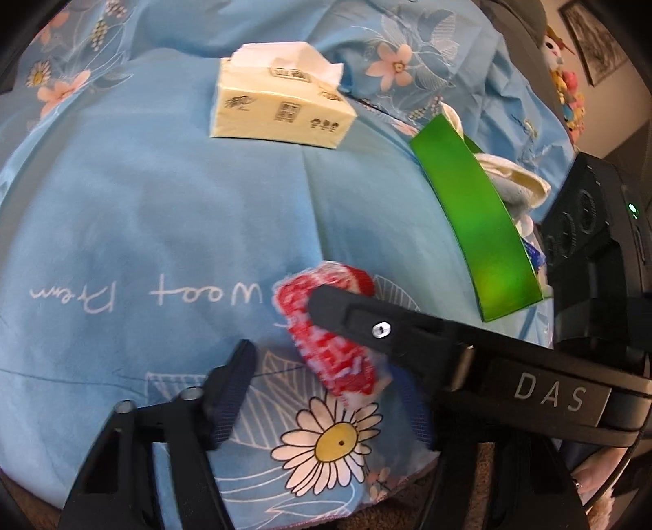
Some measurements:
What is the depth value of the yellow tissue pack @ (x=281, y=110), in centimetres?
Approximately 16.4 centimetres
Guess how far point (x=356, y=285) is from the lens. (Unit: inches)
Approximately 4.9 inches
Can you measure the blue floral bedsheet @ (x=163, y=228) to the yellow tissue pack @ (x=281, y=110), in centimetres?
Approximately 12.7 centimetres
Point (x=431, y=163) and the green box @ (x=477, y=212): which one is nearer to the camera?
The green box @ (x=477, y=212)
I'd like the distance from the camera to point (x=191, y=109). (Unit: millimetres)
Approximately 174 millimetres
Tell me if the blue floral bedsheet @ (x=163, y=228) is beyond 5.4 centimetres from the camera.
Yes
